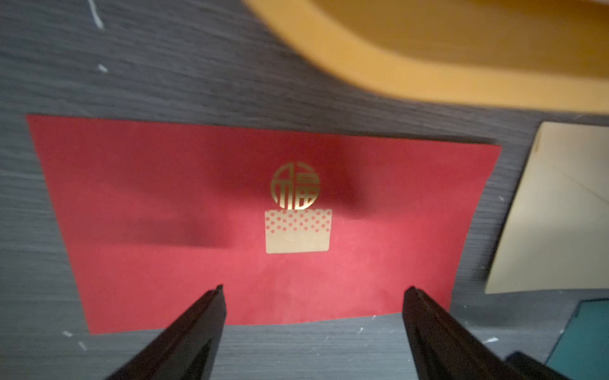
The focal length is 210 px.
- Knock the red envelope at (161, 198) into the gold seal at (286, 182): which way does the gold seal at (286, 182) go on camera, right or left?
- Right.
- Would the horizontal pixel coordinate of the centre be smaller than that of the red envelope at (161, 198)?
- No.
